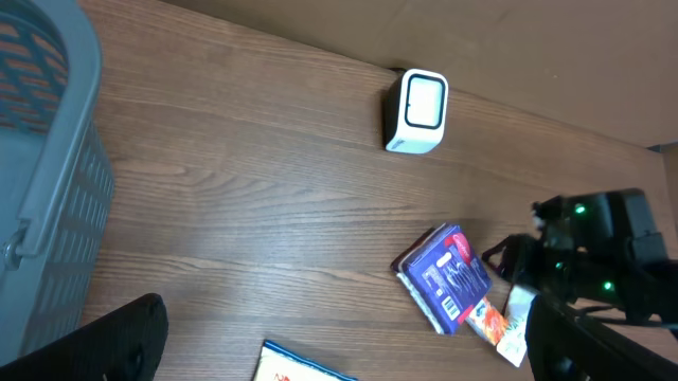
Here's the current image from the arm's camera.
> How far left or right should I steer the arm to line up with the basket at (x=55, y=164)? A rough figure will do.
168mm left.
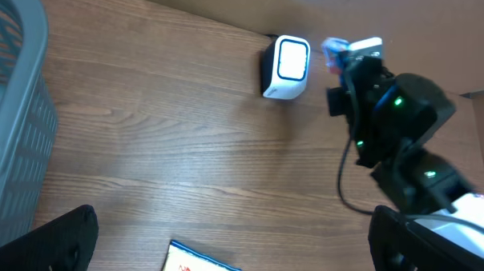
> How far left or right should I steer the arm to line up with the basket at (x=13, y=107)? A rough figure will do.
168mm left.
